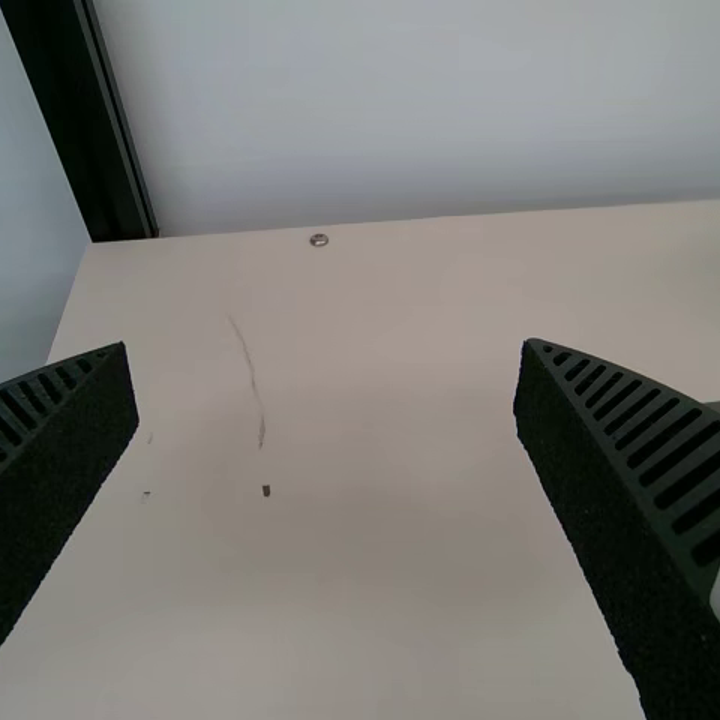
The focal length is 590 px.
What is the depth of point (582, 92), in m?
0.449
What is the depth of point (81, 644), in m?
0.242
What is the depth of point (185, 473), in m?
0.299
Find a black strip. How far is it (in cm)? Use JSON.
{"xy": [57, 36], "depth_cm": 34.3}
